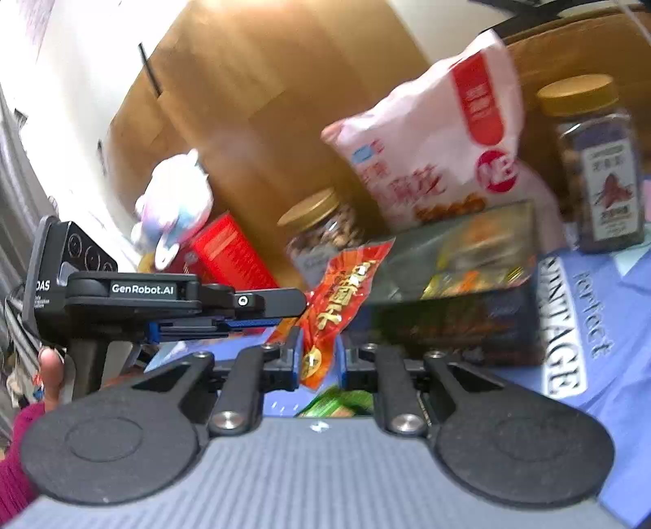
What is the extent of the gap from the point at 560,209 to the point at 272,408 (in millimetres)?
409

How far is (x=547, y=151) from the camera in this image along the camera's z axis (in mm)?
246

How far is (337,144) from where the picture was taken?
358mm

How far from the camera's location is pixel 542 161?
25.4 cm

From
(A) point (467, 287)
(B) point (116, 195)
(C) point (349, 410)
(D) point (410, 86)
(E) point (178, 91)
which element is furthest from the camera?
(B) point (116, 195)

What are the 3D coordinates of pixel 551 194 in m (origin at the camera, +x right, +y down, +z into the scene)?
(0.250, -0.073, 0.249)

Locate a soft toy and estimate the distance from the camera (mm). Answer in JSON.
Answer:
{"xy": [175, 204], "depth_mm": 434}

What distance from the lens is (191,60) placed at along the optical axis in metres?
0.381

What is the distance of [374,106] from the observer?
0.343 meters

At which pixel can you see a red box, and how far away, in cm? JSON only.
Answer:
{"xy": [232, 252], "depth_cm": 50.1}

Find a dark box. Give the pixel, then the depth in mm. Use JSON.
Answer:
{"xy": [468, 301], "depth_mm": 192}

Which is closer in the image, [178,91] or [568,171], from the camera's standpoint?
[568,171]

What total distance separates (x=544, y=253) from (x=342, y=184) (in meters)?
0.288

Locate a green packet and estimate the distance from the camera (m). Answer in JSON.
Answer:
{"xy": [338, 403], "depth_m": 0.252}

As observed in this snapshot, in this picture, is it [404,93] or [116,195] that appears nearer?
[404,93]

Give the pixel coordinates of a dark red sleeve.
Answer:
(16,448)

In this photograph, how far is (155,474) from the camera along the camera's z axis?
3.9 centimetres

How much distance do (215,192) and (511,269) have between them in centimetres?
50.5

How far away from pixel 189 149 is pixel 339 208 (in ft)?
1.048

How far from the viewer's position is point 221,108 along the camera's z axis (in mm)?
422

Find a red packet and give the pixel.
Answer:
(338,293)

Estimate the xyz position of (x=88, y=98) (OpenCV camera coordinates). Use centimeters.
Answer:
(-58.9, -41.8, 51.7)

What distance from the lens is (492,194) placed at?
0.259 meters
